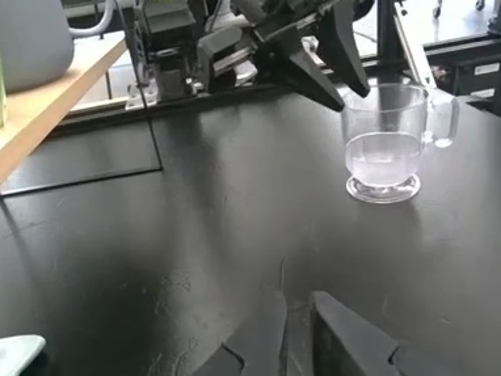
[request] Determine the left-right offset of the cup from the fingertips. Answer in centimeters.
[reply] right: 9.6 cm
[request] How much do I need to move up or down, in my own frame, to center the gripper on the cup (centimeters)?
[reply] up: 3.1 cm
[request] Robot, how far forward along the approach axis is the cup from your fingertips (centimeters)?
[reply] 24.7 cm
